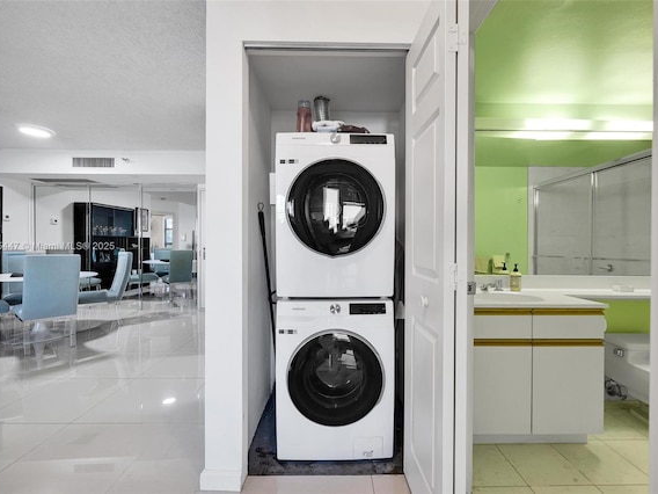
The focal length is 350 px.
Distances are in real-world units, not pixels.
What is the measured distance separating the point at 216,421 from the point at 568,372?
2.10 m

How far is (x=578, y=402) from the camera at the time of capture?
7.03 ft

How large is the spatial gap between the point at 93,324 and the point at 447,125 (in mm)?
5994

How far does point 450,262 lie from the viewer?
1.25 metres

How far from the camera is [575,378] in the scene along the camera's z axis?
2136mm

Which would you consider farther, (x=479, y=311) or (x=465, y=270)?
(x=479, y=311)

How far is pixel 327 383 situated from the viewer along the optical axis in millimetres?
2026

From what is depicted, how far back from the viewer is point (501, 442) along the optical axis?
2288mm

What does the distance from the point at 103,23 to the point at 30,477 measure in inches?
112

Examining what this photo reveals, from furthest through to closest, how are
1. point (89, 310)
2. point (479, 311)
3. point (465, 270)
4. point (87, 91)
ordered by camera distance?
point (89, 310) > point (87, 91) > point (479, 311) > point (465, 270)

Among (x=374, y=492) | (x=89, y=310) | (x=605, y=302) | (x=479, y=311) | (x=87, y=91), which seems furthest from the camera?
(x=89, y=310)

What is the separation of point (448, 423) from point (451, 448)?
86 mm

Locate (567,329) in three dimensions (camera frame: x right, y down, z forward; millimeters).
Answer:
(1482, 516, 2143)

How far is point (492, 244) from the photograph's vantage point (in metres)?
2.78

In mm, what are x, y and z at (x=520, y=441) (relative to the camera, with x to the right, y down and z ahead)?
(1265, 1279, 2277)

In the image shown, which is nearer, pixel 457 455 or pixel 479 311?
pixel 457 455

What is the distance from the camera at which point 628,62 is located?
2.11 m

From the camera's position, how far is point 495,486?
189 cm

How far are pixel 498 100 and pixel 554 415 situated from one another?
87.0 inches

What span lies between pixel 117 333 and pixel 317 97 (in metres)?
4.42

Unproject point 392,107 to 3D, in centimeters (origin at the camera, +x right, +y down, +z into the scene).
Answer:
(49, -109, 272)

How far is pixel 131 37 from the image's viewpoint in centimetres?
261
